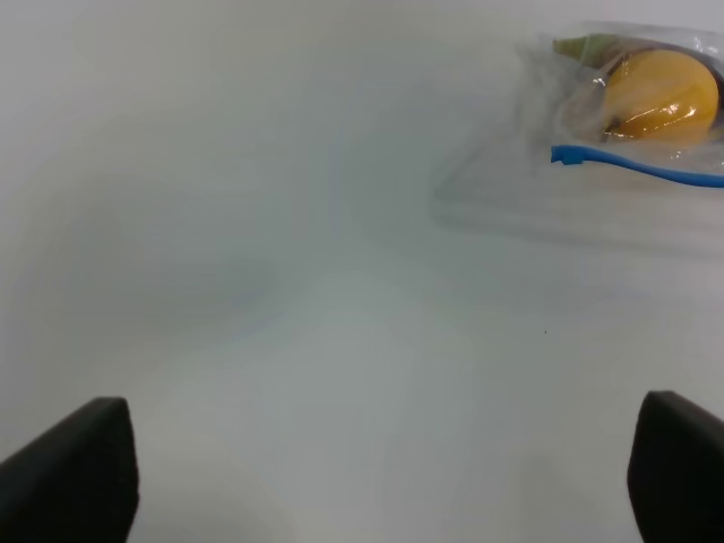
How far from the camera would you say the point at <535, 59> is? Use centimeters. The distance between the lens and the point at <535, 59> is 54.0 cm.
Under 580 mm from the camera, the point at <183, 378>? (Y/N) Y.
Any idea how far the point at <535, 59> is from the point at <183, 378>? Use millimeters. The estimated distance from the point at <183, 378> to the point at <535, 59> is 357 mm.
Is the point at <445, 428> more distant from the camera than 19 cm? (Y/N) Y.
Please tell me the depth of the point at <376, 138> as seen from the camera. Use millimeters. Relative to the camera, the point at <376, 138> sits at a depth of 499 mm.
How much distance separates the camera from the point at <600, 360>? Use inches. In this image, the depth of the point at <600, 360> is roughly 17.3 in.
